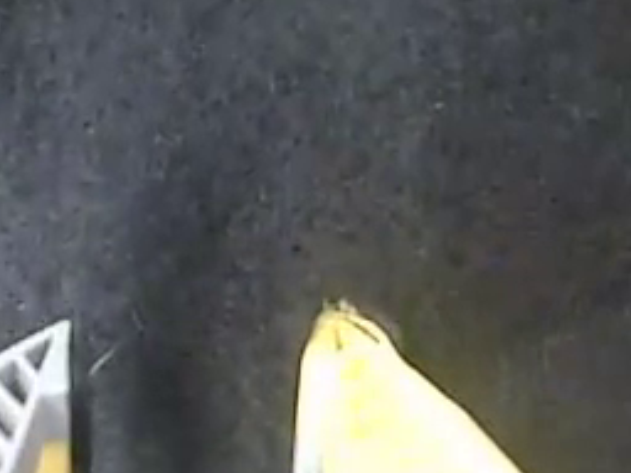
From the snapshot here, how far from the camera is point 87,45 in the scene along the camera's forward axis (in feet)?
0.415

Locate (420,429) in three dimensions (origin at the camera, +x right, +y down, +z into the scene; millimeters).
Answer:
(10, 18, 109)

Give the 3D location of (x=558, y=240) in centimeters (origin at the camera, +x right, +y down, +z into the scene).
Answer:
(2.7, 0.0, 13.2)

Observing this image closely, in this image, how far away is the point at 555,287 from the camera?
13.3 cm

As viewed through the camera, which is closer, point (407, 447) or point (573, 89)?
point (407, 447)

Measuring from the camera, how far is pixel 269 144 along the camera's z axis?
0.129 meters

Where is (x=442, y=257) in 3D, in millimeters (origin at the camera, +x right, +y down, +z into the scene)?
(14, 2, 132)

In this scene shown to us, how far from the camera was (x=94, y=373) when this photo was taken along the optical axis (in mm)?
133

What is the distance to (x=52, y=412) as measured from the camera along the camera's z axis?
112mm

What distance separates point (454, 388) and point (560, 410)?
1.2 cm

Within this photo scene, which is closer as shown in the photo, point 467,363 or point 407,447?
point 407,447

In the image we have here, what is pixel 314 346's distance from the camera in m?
0.126

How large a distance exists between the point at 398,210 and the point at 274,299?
1.8 cm

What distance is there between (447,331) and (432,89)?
0.028 meters

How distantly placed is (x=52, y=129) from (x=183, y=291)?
25 mm

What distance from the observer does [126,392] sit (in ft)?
0.439

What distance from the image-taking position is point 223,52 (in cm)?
12.7

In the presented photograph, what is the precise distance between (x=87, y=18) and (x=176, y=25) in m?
0.010

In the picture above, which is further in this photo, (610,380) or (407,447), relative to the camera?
(610,380)

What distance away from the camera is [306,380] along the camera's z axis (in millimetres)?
120

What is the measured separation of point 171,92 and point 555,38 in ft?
0.140
